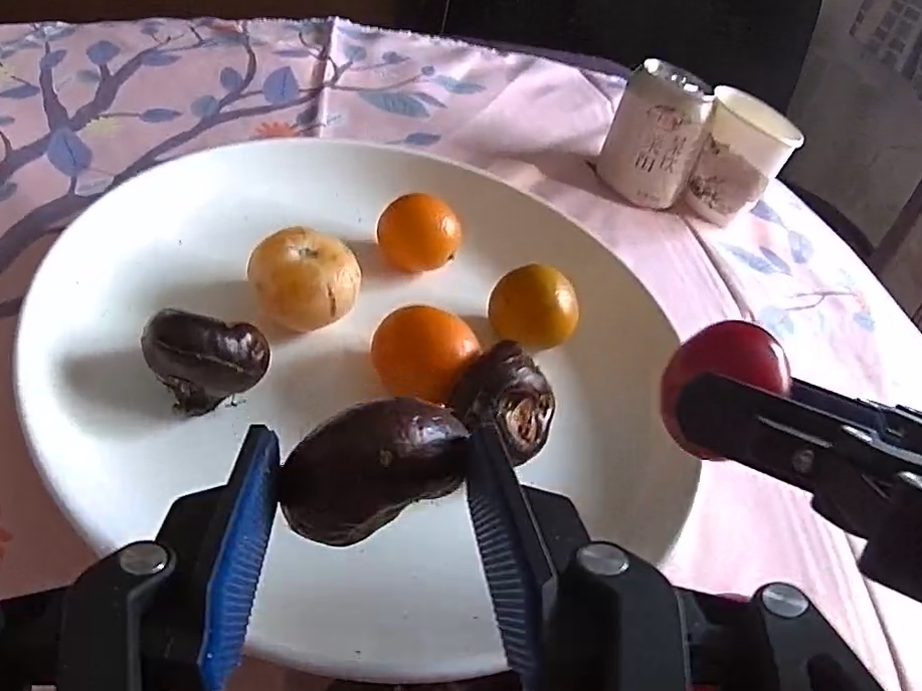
1.8 cm wide hole, the dark chestnut near x=202, y=358 pass or not no
Grasp planning: width of the tan fruit near x=303, y=271? 3.9 cm
Determine whether the tan fruit near x=303, y=271 or the white plate is closer to the camera. the white plate
